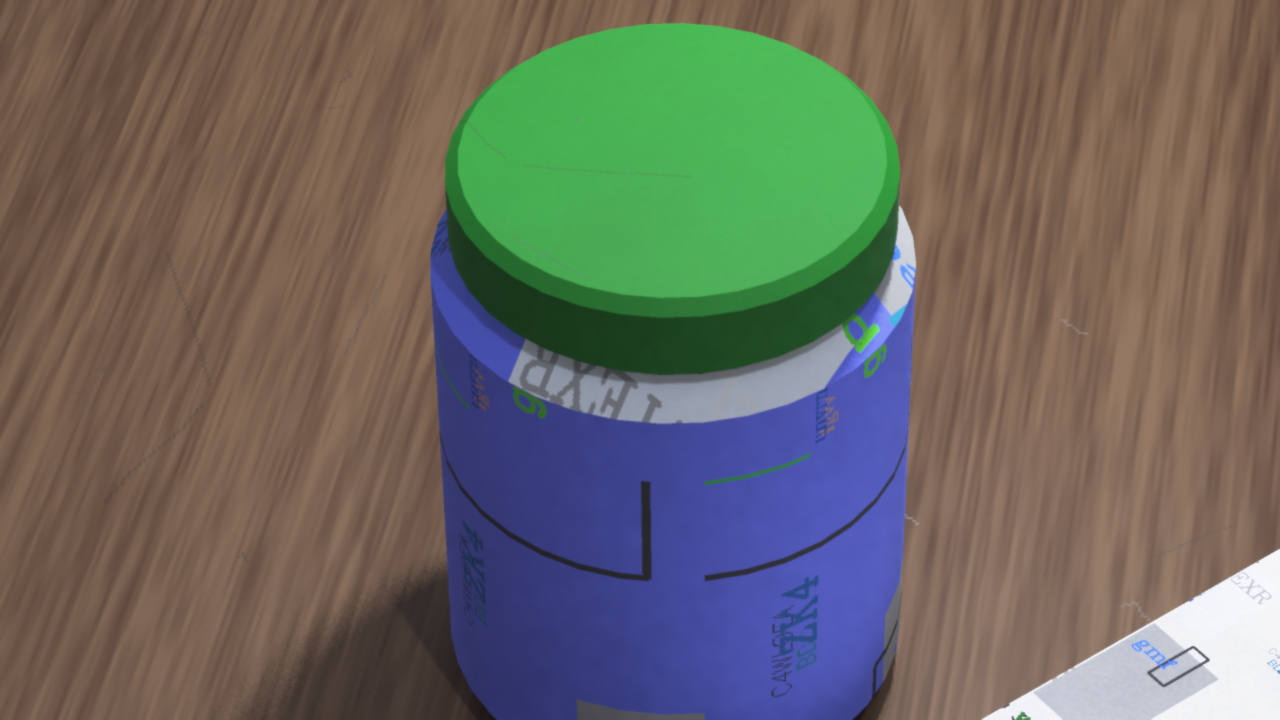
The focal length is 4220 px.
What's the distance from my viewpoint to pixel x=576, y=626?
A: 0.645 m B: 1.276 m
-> A
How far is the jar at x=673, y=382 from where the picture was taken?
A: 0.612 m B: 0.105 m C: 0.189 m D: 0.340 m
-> A
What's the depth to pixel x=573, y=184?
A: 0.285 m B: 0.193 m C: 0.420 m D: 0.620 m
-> D
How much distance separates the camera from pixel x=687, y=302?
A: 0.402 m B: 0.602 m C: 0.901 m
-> B
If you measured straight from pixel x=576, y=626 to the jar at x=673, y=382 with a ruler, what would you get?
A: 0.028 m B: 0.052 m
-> B
